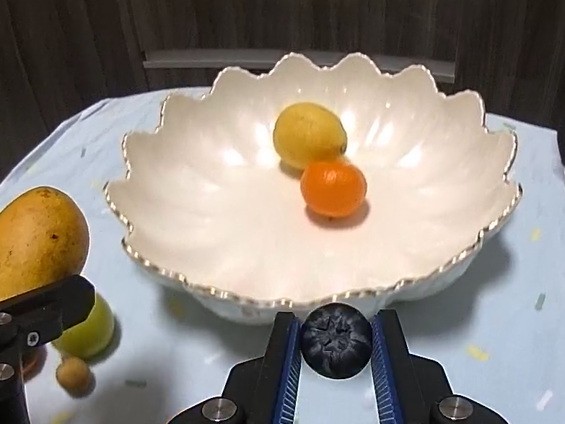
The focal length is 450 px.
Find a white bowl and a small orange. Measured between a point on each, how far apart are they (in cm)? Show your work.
White bowl: pixel (213, 216), depth ≈ 33.6 cm
Small orange: pixel (333, 187), depth ≈ 30.4 cm
Difference in the image plane ≈ 9.6 cm
Depth difference = 33.6 − 30.4 = 3.2 cm
Straight-line distance = √(difference in the image plane² + depth difference²) = √(9.6² + 3.2²) = 10.1 cm
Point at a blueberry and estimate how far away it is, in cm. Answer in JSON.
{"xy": [333, 334], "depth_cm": 11.2}
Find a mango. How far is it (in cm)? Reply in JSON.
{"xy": [37, 243], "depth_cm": 13.5}
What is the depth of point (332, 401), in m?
0.226
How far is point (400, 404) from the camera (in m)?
0.078
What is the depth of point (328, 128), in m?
0.337
